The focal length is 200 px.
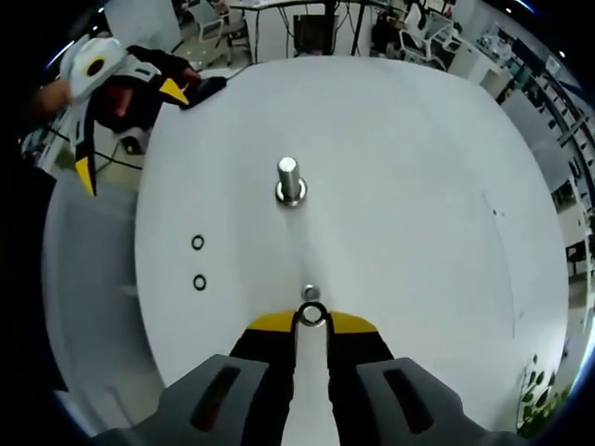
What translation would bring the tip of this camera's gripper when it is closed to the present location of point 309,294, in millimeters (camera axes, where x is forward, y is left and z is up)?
(71, -1, -8)

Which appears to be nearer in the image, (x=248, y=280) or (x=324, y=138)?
(x=248, y=280)

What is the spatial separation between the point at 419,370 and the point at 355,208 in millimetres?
193

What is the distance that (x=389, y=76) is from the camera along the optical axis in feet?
1.067

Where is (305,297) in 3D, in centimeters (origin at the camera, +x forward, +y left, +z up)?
(19.5, -0.1, -7.3)

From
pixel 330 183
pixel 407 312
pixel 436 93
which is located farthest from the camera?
pixel 436 93

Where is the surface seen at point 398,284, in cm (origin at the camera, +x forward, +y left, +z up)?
(19.7, -10.6, -6.5)

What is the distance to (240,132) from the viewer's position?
0.864 feet

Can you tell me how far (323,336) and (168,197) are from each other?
0.887 ft

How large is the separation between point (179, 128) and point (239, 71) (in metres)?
0.200

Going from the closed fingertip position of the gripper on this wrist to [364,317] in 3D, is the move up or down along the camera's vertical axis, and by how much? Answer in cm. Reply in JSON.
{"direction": "down", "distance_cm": 3.4}

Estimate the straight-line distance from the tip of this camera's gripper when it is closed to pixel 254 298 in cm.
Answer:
9.1

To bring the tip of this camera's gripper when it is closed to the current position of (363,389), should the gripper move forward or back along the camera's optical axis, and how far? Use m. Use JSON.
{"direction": "back", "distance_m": 0.082}

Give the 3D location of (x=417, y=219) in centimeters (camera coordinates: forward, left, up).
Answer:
(22.1, -14.4, 0.9)

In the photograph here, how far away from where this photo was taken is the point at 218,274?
0.202m

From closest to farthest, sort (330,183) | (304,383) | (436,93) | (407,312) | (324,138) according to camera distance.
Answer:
1. (304,383)
2. (407,312)
3. (330,183)
4. (324,138)
5. (436,93)

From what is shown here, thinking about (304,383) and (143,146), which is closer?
(304,383)

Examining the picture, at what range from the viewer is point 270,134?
0.260 meters

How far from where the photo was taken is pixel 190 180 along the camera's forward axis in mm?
239

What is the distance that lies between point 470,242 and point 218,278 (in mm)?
341

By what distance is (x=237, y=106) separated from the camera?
28.4 centimetres

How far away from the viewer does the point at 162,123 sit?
11.22 inches

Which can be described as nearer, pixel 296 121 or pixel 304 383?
pixel 304 383

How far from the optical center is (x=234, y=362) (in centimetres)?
5.3

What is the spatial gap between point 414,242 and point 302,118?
23.7cm

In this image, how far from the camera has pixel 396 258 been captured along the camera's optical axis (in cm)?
20.7

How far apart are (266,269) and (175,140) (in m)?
0.276
